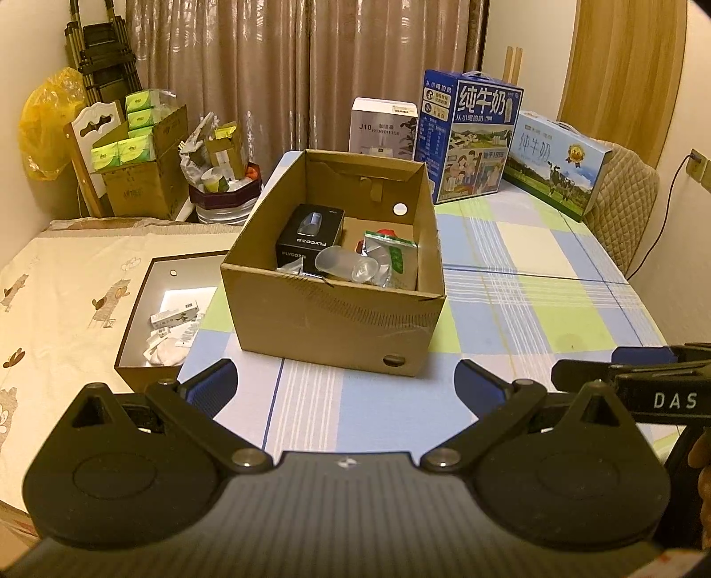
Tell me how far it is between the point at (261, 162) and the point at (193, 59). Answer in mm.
Around 742 mm

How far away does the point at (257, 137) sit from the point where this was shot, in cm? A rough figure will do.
Around 168 cm

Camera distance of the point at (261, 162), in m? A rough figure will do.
Around 1.77 m

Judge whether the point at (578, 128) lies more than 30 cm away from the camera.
Yes

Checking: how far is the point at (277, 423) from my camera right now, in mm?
Around 322 mm

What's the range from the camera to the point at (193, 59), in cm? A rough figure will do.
Around 135 cm

